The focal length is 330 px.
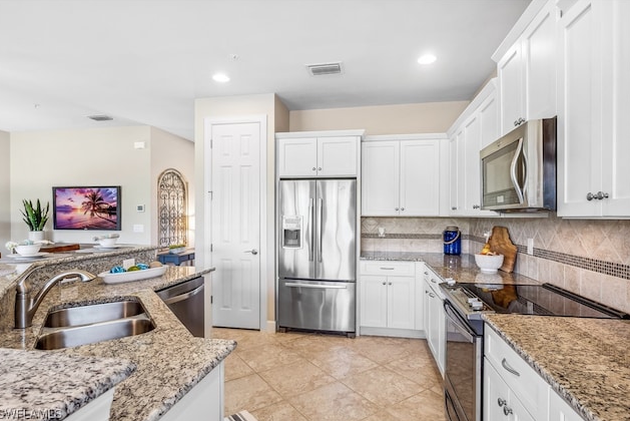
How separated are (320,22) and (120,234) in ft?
16.1

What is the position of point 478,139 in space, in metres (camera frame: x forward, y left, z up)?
(2.66, -1.29, 0.56)

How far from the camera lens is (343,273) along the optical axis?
3594mm

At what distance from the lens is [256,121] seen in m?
3.84

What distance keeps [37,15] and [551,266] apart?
151 inches

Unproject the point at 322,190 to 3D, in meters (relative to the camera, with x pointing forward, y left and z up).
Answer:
(3.64, -0.08, 0.21)

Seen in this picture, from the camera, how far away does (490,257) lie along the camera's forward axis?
2661mm

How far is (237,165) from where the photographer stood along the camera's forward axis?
390 centimetres

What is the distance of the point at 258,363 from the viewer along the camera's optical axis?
9.68ft

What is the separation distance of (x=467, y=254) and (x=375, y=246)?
1.06 metres

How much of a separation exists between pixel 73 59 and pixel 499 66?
11.4ft

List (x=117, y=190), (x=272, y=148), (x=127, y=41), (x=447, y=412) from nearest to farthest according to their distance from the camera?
(x=447, y=412), (x=127, y=41), (x=272, y=148), (x=117, y=190)

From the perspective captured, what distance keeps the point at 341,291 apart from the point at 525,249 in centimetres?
178

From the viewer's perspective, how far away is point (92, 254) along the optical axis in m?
2.39

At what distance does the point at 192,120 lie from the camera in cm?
513

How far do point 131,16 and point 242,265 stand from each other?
2.55 m

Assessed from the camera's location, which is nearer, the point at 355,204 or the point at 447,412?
the point at 447,412

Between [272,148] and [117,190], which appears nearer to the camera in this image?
[272,148]

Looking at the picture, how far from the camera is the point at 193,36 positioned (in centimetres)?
259

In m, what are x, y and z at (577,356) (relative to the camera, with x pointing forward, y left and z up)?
(1.07, -0.84, -0.47)

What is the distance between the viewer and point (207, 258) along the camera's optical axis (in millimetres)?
3964

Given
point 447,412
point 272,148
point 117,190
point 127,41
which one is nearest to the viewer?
point 447,412

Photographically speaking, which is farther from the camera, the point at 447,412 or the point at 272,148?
the point at 272,148
